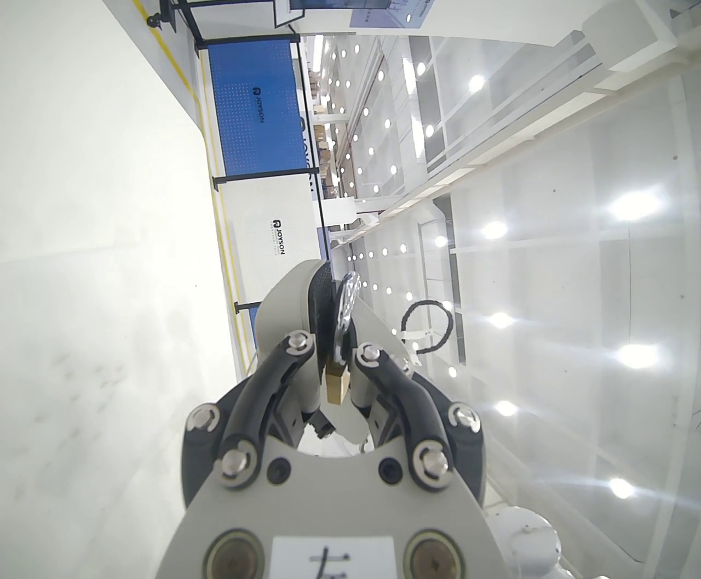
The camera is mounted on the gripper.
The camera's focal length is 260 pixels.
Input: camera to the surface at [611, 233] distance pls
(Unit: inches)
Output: 139 in
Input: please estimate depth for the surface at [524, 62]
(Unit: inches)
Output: 152 in
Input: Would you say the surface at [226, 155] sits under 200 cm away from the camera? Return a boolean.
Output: false
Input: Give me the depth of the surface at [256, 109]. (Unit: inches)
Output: 111 in
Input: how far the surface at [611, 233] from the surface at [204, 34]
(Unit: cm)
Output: 580 cm
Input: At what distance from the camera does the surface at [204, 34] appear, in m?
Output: 2.59 m
